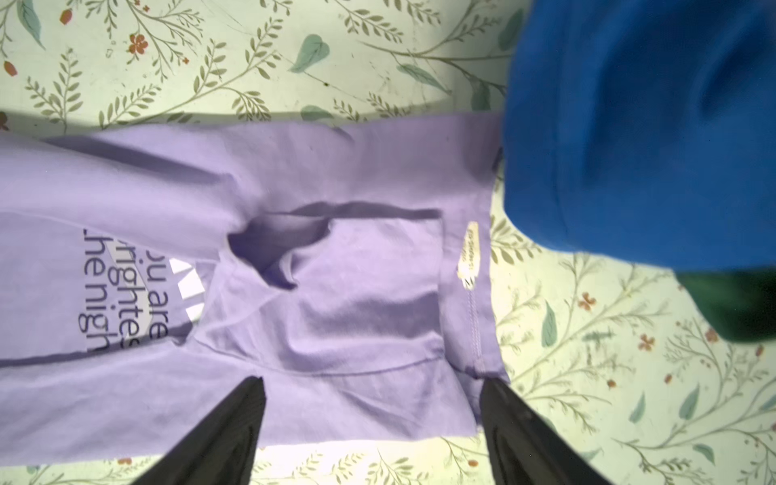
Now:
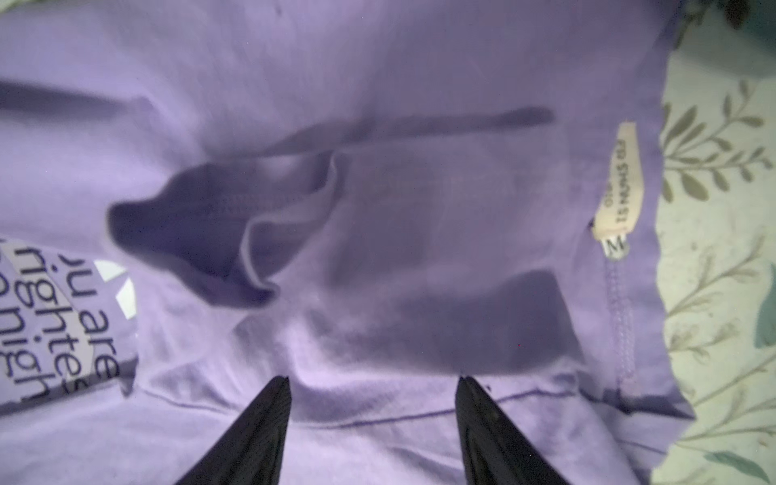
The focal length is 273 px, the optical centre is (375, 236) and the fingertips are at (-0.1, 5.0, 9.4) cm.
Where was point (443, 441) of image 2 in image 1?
[373, 390]
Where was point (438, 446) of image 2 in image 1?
[369, 393]
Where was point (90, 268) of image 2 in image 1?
[165, 264]
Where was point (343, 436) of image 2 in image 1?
[313, 381]
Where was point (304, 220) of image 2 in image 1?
[309, 251]
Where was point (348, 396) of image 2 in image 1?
[318, 359]
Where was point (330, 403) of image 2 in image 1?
[307, 362]
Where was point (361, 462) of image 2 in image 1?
[321, 402]
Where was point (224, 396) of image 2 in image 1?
[245, 349]
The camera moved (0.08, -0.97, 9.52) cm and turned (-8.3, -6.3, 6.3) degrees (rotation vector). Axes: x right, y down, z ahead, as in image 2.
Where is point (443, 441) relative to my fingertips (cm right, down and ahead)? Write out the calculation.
Same point in image 1: (373, 390)
Lens distortion: small
With the camera's turn undone = (373, 390) rotated by (8.3, 6.3, -6.3) degrees = (416, 340)
Shift in y = 340 - 441 = -101 px
Pixels from centre = 340 - 236 = 104 px
Depth = (focal length * move down - pixels from centre * move ahead) / shift = (273 * (-0.97) - 104 * 9.52) / (-101) = (-264.81 - 990.08) / (-101) = -1254.89 / (-101) = 12.4 cm
Right of the camera ≈ 3.2 cm
Down from the camera ≈ 8.7 cm
Offset = (right, down, depth) - fingertips = (3.2, 8.7, 12.4) - (-0.1, 5.0, 9.4) = (3.3, 3.7, 3.0) cm
Between the fingers? no
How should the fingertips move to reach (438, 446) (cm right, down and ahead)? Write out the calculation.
Same point in image 1: (369, 393)
Lens distortion: small
With the camera's turn undone = (369, 393) rotated by (8.3, 6.3, -6.3) degrees = (413, 343)
Shift in y = 343 - 446 = -103 px
Pixels from centre = 343 - 236 = 107 px
Depth = (focal length * move down - pixels from centre * move ahead) / shift = (273 * (-0.97) - 107 * 9.52) / (-103) = (-264.81 - 1018.64) / (-103) = -1283.45 / (-103) = 12.5 cm
Right of the camera ≈ 2.9 cm
Down from the camera ≈ 9.1 cm
Offset = (right, down, depth) - fingertips = (2.9, 9.1, 12.5) - (-0.1, 5.0, 9.4) = (3.0, 4.1, 3.1) cm
Between the fingers? no
